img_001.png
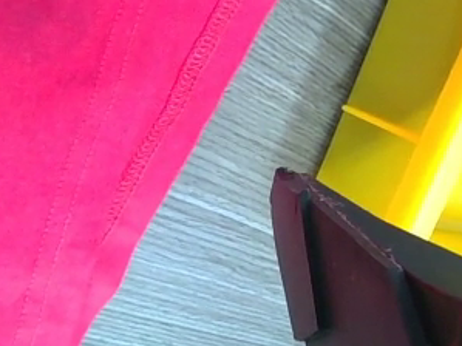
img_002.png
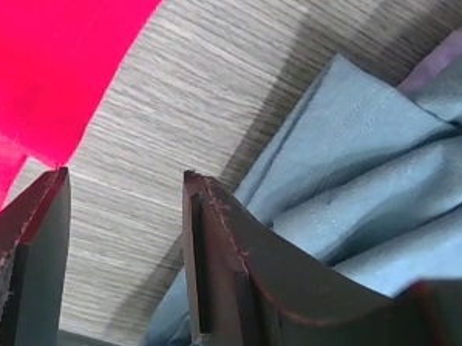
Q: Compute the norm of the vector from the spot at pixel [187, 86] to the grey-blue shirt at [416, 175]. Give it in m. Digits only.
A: 0.085
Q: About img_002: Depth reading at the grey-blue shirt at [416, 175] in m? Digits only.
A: 0.217
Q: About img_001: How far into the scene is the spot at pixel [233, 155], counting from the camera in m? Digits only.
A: 0.241
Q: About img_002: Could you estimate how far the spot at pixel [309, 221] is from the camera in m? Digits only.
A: 0.229
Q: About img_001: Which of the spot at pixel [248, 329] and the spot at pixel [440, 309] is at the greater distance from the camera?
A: spot at pixel [248, 329]
